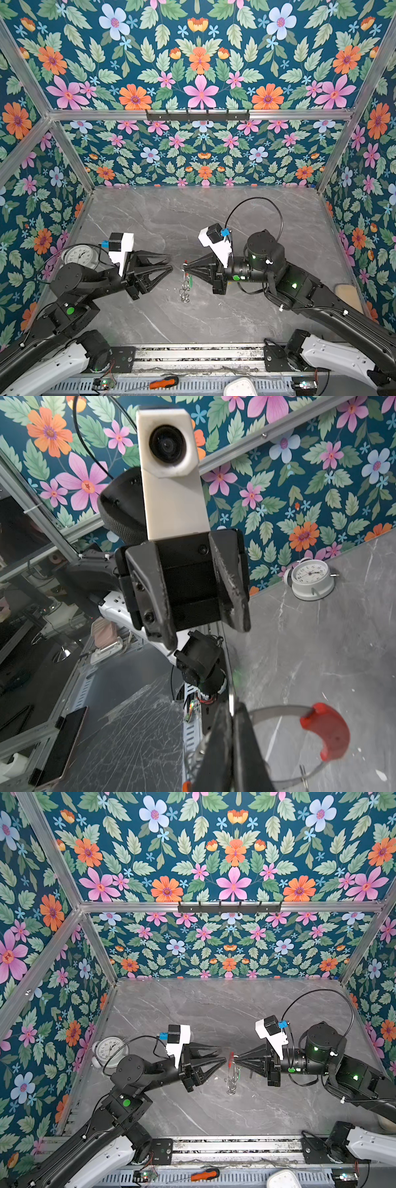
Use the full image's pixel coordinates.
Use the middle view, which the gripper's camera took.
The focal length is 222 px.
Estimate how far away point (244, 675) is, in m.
0.526
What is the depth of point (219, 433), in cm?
55.9
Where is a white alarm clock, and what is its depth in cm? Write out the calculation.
Pixel: (312, 579)
Endpoints: (299, 561), (323, 597)
Size in the image = √((323 - 299)² + (597 - 561)²) = 43 px
Actual size ≈ 12.9 cm
Depth = focal length · actual size / size in the image = 222 · 12.9 / 43 = 66.6 cm
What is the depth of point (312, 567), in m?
0.638
